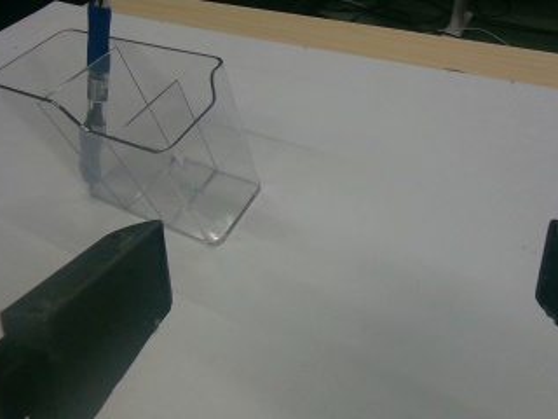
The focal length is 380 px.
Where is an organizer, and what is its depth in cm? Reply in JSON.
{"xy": [164, 164], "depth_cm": 18.7}
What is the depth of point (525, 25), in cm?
154.8
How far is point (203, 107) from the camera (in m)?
0.232
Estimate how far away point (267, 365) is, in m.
0.199
